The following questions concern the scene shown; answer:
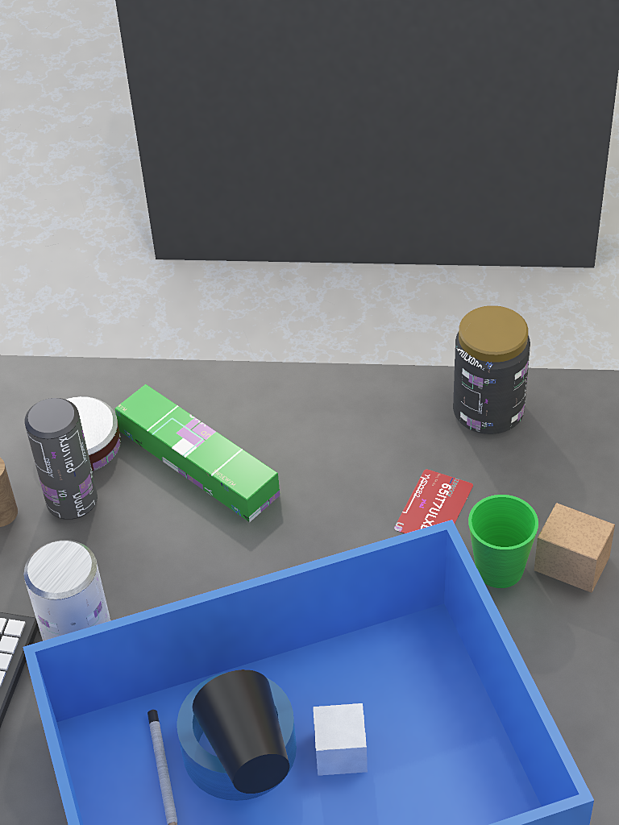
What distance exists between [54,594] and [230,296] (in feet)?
5.72

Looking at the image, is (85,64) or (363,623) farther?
(85,64)

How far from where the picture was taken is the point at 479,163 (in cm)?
294.5

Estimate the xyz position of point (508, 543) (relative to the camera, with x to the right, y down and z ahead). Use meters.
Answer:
(0.195, 0.129, 1.563)

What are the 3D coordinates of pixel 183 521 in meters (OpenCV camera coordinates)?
(-0.128, 0.111, 1.618)

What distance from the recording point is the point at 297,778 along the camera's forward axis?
1416mm

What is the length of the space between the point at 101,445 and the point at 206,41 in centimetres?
133.0

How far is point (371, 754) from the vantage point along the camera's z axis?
4.687ft

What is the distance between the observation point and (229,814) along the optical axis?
1.40 m

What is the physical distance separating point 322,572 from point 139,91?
1650 millimetres

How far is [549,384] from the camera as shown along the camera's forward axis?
5.649 feet

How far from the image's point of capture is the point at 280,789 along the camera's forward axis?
55.47 inches

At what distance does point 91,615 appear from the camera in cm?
145.4

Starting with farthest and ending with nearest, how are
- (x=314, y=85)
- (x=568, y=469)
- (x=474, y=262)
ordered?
(x=474, y=262)
(x=314, y=85)
(x=568, y=469)

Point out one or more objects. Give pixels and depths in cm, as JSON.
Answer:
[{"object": "cup", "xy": [502, 530], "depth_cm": 155.4}]

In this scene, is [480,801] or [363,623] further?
[363,623]

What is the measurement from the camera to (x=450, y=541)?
1.45m

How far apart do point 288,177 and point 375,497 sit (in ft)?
4.85
